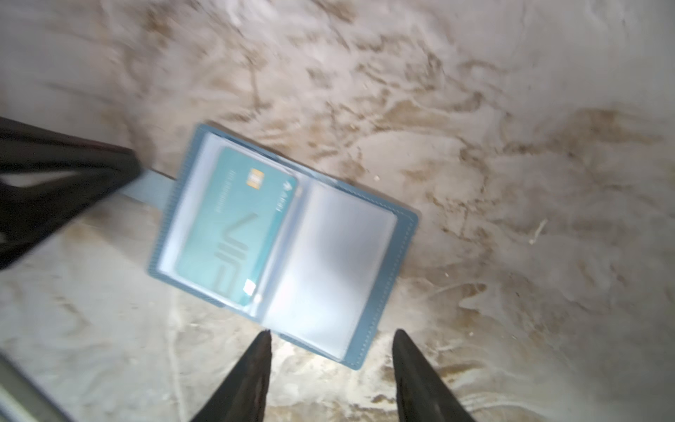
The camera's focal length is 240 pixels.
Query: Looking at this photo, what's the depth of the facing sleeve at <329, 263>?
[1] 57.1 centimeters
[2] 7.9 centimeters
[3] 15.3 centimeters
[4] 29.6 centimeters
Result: [3] 15.3 centimeters
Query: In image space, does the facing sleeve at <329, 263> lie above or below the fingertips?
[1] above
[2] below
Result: [1] above
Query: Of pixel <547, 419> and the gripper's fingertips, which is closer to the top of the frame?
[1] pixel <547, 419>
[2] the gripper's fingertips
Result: [2] the gripper's fingertips
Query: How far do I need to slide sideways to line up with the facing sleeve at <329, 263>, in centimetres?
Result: 0.3 centimeters left.
